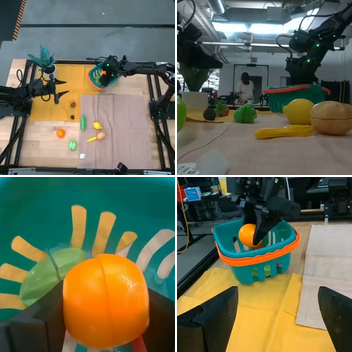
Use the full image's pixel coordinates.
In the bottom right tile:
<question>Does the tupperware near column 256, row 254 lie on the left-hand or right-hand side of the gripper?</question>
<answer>left</answer>
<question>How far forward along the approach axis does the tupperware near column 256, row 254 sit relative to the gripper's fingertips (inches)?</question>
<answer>6.8</answer>
